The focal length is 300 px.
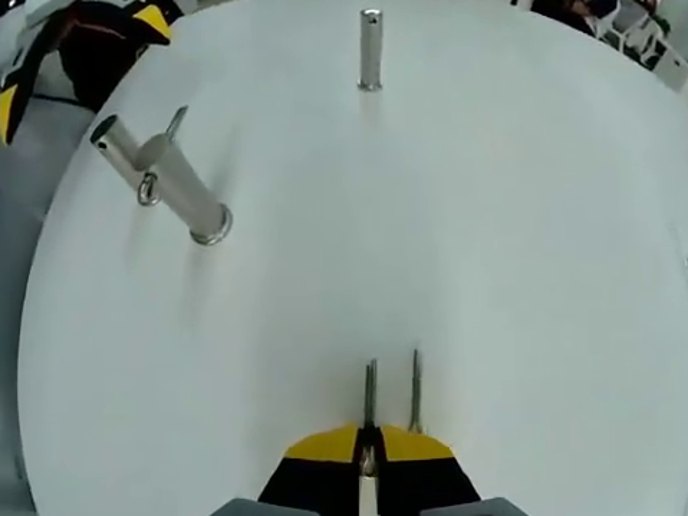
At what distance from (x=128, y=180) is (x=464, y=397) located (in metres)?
0.21

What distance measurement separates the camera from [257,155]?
0.572 feet

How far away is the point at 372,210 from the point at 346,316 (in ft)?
0.18

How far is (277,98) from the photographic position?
0.20m

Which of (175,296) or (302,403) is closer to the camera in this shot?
(302,403)

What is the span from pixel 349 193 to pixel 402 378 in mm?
96

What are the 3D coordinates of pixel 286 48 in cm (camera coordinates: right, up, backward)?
(-5.4, 19.9, -23.4)

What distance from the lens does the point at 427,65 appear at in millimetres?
213

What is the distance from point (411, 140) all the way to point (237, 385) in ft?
0.54

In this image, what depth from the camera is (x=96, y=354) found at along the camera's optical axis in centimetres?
12.9

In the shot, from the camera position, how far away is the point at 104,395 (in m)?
0.12

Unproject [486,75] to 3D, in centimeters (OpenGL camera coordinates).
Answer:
(11.9, 16.2, -21.0)

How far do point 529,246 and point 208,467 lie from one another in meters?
0.20

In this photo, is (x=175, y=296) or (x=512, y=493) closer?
(x=512, y=493)

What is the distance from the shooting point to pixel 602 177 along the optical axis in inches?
6.49

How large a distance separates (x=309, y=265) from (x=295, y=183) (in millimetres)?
50

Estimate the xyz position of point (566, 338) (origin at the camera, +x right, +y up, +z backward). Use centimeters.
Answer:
(11.4, -3.8, -12.2)

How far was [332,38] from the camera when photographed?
239mm

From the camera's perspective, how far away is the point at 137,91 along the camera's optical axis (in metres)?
0.24

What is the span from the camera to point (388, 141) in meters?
0.17
